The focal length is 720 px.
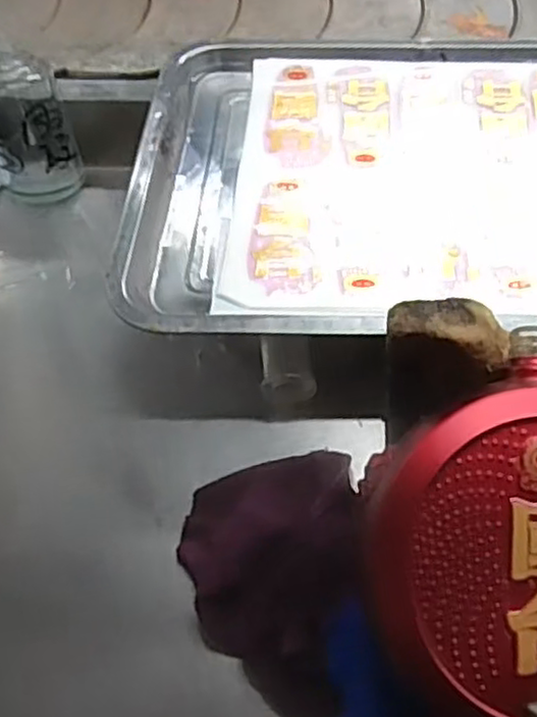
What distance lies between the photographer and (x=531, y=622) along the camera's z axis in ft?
0.806

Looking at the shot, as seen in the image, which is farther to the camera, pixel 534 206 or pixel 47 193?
pixel 47 193

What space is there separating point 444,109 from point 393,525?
0.321m

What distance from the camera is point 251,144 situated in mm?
481

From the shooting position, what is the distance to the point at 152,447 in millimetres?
437

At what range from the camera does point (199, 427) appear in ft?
1.404

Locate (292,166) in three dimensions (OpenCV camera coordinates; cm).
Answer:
(1.7, -12.4, 46.5)

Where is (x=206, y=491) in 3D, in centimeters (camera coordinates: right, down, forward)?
(-3.2, 7.2, 40.2)

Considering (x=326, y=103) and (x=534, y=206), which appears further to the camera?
(x=326, y=103)

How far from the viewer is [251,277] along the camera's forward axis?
0.419 meters

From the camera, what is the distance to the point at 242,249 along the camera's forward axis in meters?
0.433

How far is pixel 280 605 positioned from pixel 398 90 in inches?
13.68

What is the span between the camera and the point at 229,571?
0.360 metres

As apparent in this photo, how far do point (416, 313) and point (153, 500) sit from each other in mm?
205

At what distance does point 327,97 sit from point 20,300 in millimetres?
324

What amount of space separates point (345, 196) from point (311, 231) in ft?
0.113

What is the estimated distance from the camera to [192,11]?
60.7 centimetres

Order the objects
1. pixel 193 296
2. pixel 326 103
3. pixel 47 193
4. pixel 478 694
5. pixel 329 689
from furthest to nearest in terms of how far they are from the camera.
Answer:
pixel 47 193, pixel 326 103, pixel 193 296, pixel 329 689, pixel 478 694

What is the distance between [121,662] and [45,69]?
38.5 cm

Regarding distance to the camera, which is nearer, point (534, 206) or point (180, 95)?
point (534, 206)

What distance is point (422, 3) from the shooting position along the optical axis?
0.579 meters

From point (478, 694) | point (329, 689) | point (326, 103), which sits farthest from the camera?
point (326, 103)

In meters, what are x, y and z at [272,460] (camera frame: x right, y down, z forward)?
(0.004, 0.058, 0.414)
